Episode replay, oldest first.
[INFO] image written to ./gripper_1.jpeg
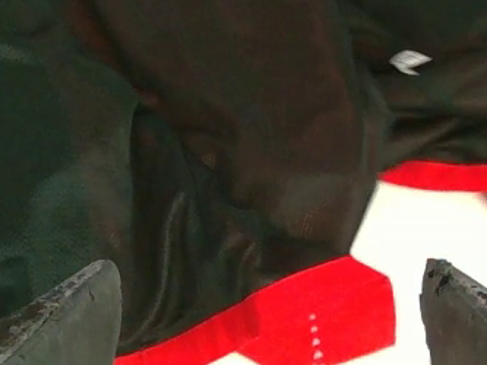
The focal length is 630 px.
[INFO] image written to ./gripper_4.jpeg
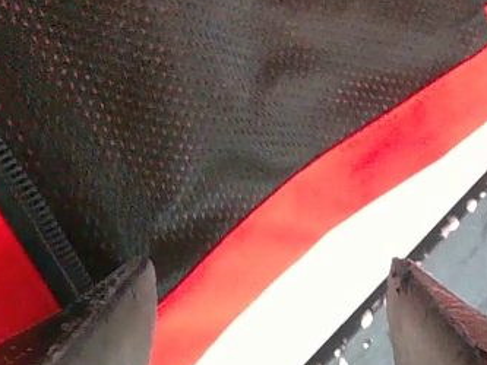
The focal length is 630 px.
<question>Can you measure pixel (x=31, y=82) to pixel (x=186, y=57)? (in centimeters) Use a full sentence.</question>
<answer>In the real scene, pixel (x=31, y=82) and pixel (x=186, y=57) are separated by 4.0 cm, point to point.</answer>
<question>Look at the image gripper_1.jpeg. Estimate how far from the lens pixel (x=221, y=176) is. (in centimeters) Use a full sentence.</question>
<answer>Pixel (x=221, y=176) lies at roughly 41.9 cm from the camera.</answer>
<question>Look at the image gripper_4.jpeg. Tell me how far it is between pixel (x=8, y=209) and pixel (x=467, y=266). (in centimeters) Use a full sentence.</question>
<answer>Measured in 3D, the distance from pixel (x=8, y=209) to pixel (x=467, y=266) is 18.1 cm.</answer>
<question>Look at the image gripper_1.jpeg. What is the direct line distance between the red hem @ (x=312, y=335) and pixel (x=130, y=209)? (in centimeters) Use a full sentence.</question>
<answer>Going straight from the red hem @ (x=312, y=335) to pixel (x=130, y=209) covers 13.4 cm.</answer>
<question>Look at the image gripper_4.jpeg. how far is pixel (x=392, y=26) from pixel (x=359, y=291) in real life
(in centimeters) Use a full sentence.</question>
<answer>A straight line from pixel (x=359, y=291) to pixel (x=392, y=26) would be 8.9 cm long.</answer>
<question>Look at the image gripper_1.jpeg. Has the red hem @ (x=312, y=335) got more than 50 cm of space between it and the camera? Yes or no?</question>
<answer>no</answer>
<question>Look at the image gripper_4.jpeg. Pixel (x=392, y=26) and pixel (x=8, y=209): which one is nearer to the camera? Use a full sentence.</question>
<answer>Of pixel (x=8, y=209) and pixel (x=392, y=26), the one nearer the lens is pixel (x=8, y=209).</answer>
